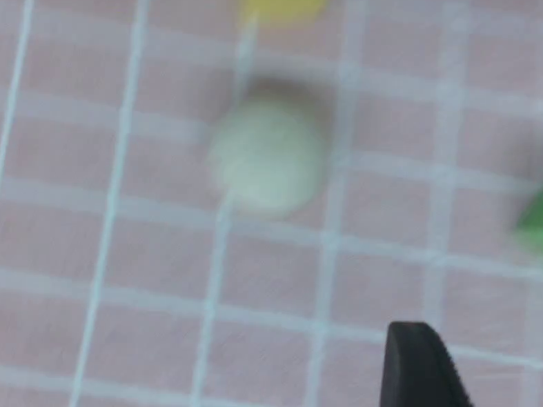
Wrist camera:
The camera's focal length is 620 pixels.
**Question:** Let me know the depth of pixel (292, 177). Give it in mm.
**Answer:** 266 mm.

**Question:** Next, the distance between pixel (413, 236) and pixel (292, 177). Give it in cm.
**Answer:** 6.2 cm.

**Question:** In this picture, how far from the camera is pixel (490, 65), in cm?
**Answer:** 30.3 cm.

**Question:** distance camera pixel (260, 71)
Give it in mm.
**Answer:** 280 mm.

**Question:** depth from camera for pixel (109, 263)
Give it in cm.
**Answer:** 26.1 cm.

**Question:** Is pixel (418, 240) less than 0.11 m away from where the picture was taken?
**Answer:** No.

